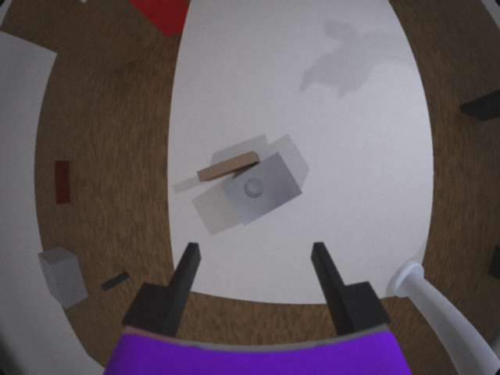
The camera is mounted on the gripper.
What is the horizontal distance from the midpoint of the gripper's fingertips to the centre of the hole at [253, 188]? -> 4.4 cm
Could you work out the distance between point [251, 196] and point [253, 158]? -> 6.4 cm
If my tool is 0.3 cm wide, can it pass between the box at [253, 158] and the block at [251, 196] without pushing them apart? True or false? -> true
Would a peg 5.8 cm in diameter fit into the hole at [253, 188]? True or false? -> false
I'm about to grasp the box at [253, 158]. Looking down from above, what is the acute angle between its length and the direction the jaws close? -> 18 degrees
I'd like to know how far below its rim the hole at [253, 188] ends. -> 1.0 cm
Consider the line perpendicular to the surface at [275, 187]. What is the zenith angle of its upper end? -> 0 degrees
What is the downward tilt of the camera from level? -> 79 degrees
